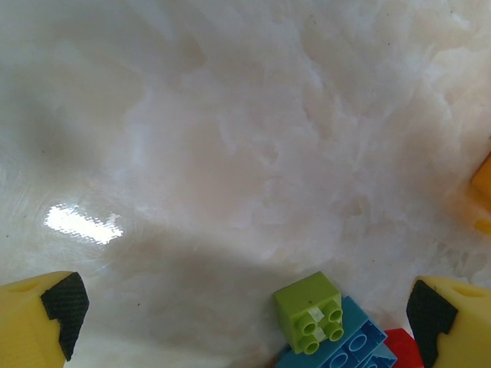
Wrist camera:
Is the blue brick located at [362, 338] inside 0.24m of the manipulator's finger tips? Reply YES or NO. YES
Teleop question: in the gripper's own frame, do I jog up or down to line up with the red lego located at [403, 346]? Down
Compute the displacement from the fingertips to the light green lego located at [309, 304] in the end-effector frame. 0.03m right, 0.07m down and 0.06m forward
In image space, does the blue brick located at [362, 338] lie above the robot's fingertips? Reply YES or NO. NO
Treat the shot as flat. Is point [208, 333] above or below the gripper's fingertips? Below
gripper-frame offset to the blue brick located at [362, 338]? 0.07m right, 0.11m down and 0.06m forward
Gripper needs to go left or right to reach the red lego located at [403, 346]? Right
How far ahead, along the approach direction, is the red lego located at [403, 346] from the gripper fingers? 0.09m
